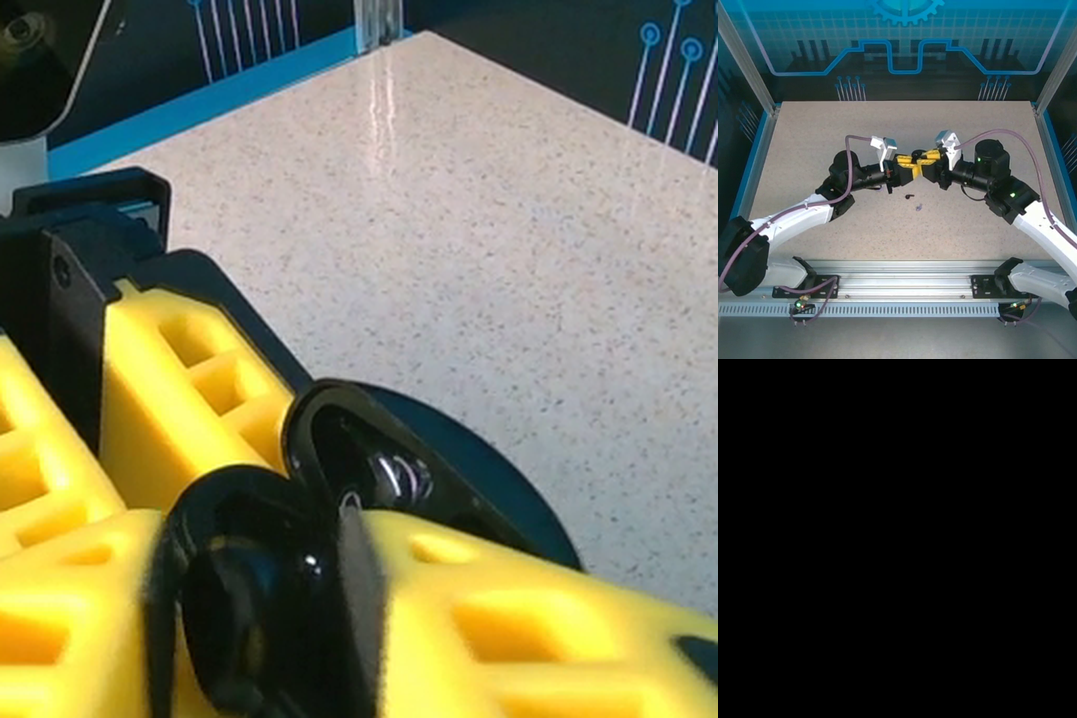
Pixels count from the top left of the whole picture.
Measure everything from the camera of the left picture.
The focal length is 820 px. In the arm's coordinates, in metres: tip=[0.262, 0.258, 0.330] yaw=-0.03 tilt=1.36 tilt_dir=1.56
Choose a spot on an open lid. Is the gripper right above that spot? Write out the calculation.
Open lid: at (424, 473)
Where the gripper would land: (259, 551)
Offset right in the picture: about 0.021 m
Offset up in the picture: about 0.011 m
Picture right, in the arm's axes = (cos(yaw), sin(yaw)) = (cos(-0.03), sin(-0.03)) = (1.000, -0.030)
Picture up, in the arm's axes = (-sin(yaw), cos(yaw)) = (0.030, 1.000)
Move = offset right * picture right + offset up * picture up = 0.021 * (1.000, -0.030) + 0.011 * (0.030, 1.000) = (0.021, 0.010) m
New position = tip + move = (0.262, 0.258) + (0.021, 0.010) = (0.283, 0.268) m
Distance to move = sqrt(0.021^2 + 0.010^2) = 0.023 m
Lined up (within 0.02 m)? 0.023 >= 0.02, so no
